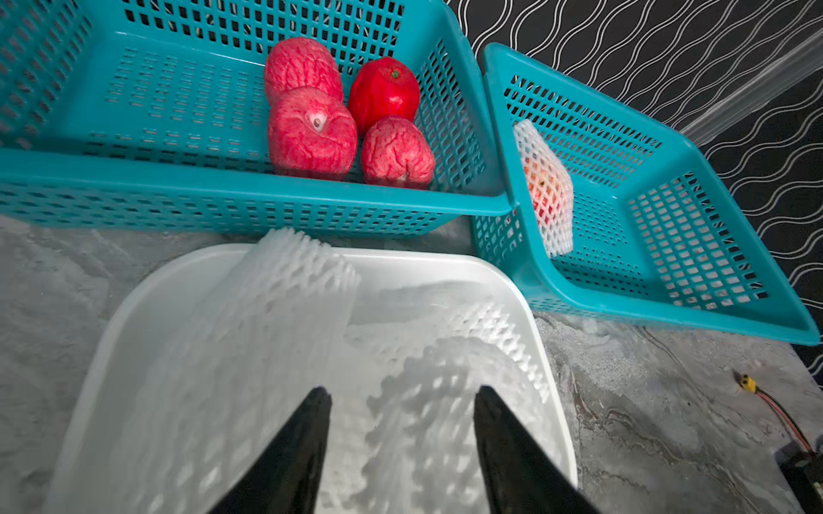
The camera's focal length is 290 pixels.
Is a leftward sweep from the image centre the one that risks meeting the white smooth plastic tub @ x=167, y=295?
yes
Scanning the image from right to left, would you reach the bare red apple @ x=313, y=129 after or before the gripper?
after
